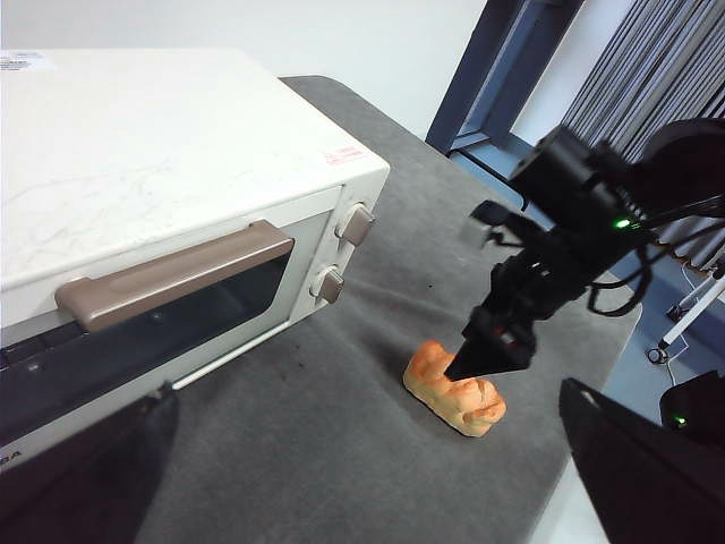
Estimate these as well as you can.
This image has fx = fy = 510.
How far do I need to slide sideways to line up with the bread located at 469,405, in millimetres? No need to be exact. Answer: Right 94 mm
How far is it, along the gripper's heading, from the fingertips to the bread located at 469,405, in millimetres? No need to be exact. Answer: 316 mm
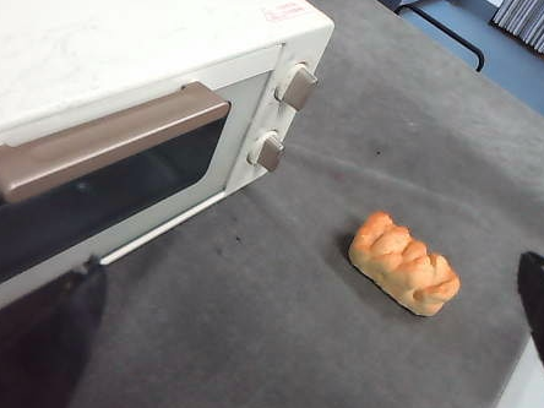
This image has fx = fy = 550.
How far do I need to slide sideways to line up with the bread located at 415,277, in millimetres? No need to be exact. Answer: Right 90 mm
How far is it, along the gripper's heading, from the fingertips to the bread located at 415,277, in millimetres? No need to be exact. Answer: 317 mm
